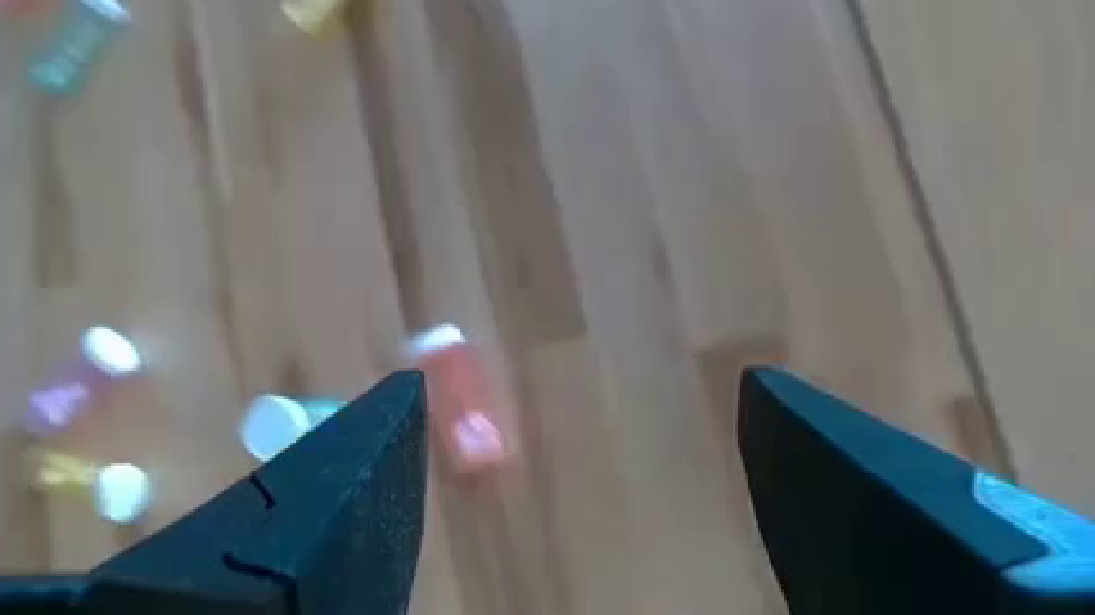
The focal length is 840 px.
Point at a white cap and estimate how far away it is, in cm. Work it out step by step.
Pixel: (263, 433)
Opposite edges: (246, 443), (298, 402)
Size in pixels = √((298 - 246)² + (443 - 402)²) = 66 px
True size ≈ 2.9 cm
Distance from the camera = focal length × true size / size in pixels = 840 × 2.9 / 66 = 36.9 cm
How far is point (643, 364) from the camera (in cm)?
37.7
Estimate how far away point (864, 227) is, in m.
0.362
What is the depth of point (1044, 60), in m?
0.216
